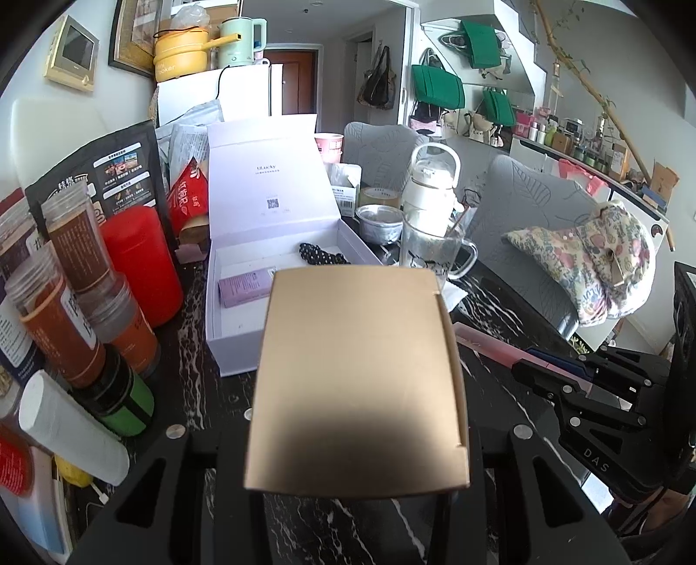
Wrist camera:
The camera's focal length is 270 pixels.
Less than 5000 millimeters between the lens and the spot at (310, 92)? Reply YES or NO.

YES.

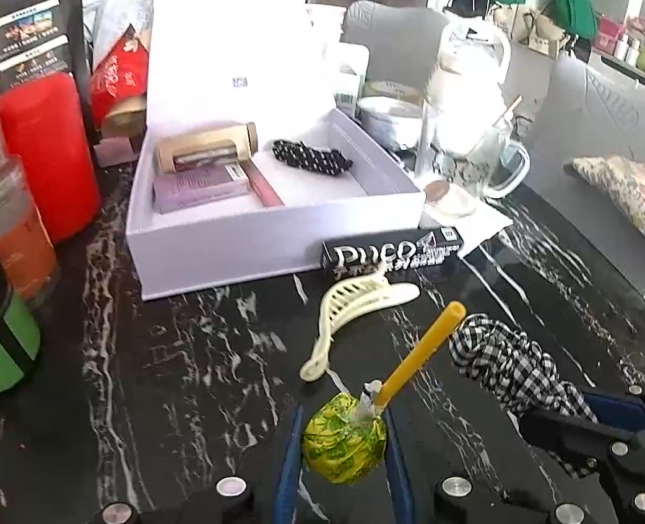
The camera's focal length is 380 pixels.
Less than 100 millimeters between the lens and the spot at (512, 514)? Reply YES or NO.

YES.

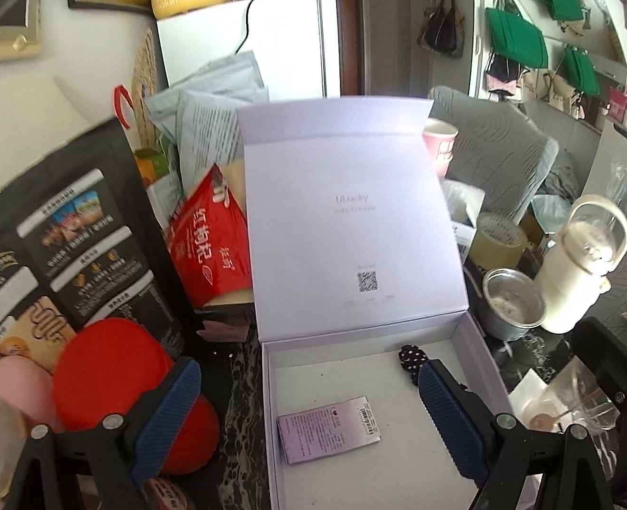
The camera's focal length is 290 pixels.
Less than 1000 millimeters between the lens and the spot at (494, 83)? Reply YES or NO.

NO.

